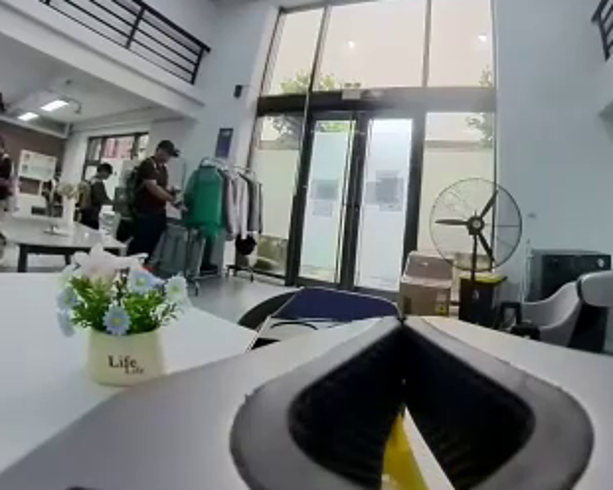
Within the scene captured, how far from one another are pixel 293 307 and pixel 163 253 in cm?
388.7

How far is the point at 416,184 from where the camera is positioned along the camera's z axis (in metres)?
3.314

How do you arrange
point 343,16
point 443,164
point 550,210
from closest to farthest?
point 550,210
point 443,164
point 343,16

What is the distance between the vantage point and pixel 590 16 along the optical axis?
5.789 ft

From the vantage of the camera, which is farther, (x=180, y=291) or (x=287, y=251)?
(x=287, y=251)

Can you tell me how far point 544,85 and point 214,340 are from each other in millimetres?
3764

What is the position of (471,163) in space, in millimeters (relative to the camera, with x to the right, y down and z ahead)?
(1903, -916, 3002)

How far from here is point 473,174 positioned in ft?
9.837

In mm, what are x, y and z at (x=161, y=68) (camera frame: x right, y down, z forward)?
(-2237, -2368, 3814)

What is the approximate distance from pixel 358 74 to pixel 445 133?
152.9 cm

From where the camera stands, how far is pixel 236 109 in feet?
13.842

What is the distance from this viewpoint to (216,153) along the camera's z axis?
4362mm

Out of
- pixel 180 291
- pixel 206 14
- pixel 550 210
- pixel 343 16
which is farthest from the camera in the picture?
pixel 206 14

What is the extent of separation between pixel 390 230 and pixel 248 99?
2.812 metres

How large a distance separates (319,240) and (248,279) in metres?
1.177

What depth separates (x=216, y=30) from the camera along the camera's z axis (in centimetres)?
455.3

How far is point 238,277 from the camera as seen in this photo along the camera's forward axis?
173.88 inches

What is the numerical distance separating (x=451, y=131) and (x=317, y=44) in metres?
2.522

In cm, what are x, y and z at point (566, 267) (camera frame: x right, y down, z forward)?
(197.1, 29.4, 178.3)

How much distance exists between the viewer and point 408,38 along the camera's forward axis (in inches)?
127.54

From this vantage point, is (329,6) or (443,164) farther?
(329,6)

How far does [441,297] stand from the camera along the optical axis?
8.183 feet

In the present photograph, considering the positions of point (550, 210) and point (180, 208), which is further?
point (180, 208)
